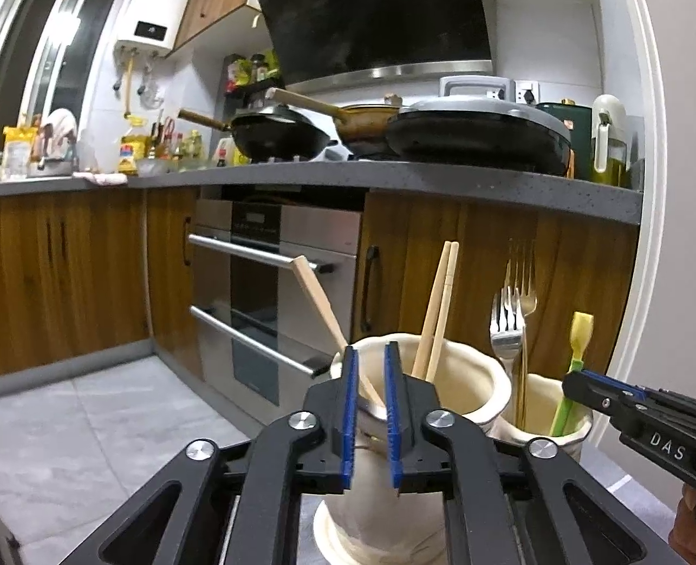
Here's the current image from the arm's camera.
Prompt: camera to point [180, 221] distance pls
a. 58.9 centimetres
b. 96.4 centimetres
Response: b.

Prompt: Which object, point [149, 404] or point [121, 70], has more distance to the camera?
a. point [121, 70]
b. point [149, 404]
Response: a.

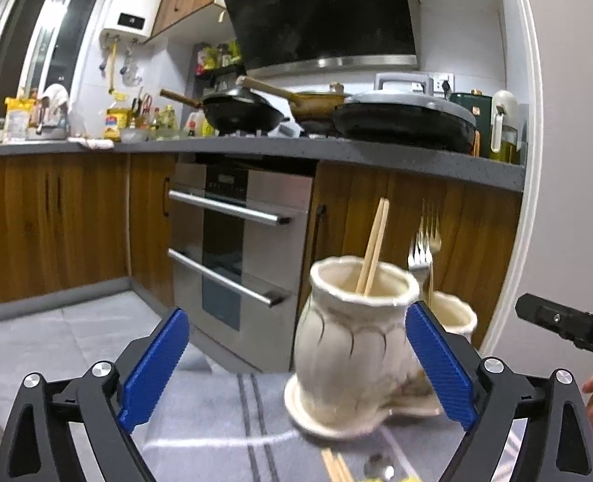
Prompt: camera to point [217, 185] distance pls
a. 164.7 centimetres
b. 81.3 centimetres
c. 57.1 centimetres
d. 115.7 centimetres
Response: b.

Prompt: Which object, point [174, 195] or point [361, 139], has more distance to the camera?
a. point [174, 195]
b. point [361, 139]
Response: a.

